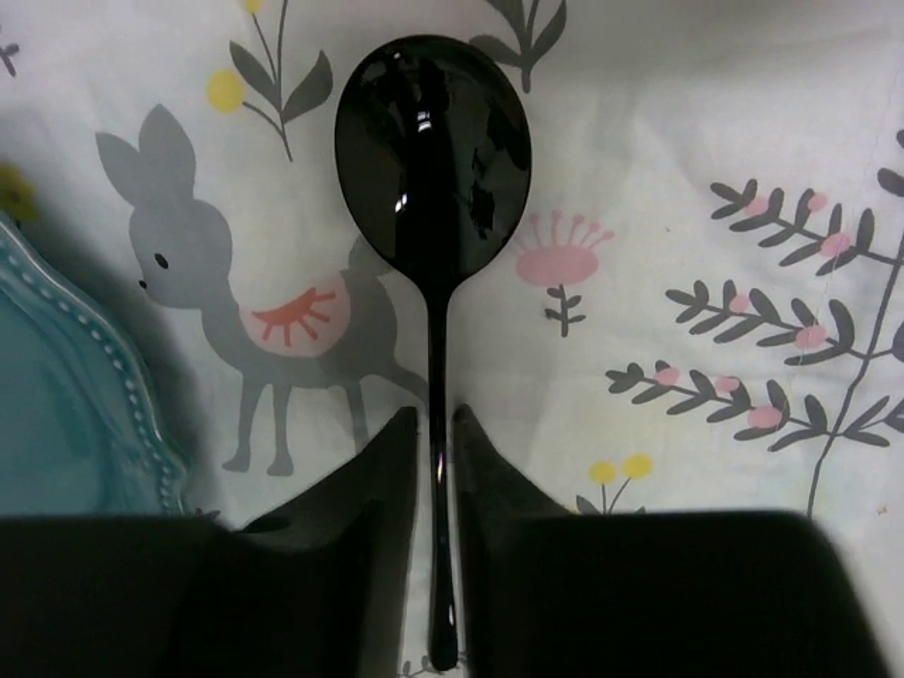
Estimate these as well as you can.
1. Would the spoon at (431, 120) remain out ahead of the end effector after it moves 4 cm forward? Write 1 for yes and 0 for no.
0
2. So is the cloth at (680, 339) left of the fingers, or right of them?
Should be right.
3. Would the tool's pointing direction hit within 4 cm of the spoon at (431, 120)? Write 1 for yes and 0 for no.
0
